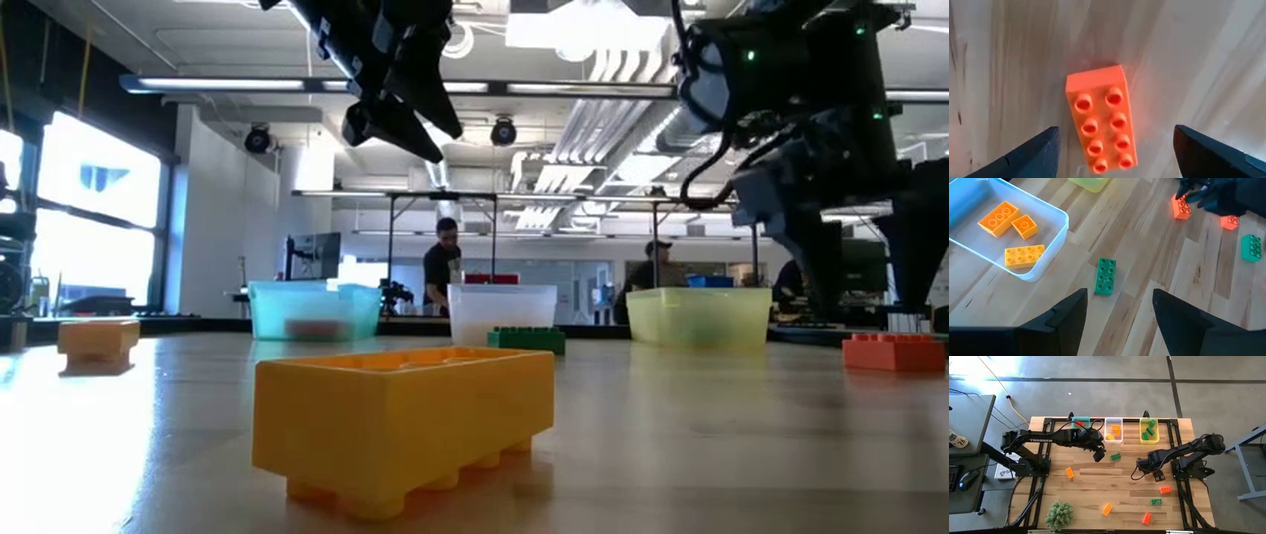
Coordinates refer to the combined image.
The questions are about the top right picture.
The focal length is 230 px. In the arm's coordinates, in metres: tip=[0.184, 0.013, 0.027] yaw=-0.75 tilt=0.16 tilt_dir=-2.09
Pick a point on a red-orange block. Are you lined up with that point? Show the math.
Red-orange block: pixel (1100, 118)
Going straight down, the gripper lands at: (1117, 122)
Error right in the image ≈ -0.008 m
Error up in the image ≈ 0.002 m
Image right, in the arm's axes = (cos(yaw), sin(yaw)) = (cos(-0.75), sin(-0.75)) = (0.732, -0.682)
Image up, in the arm's axes = (-sin(yaw), cos(yaw)) = (0.682, 0.732)
Move = error right × image right + error up × image up = -0.008 × (0.732, -0.682) + 0.002 × (0.682, 0.732) = (-0.004, 0.007) m
New position = tip + move = (0.184, 0.013) + (-0.004, 0.007) = (0.180, 0.020) m
Distance to move = √((-0.004)² + 0.007²) = 0.008 m
Lined up (within 0.02 m)? 0.008 < 0.02, so yes
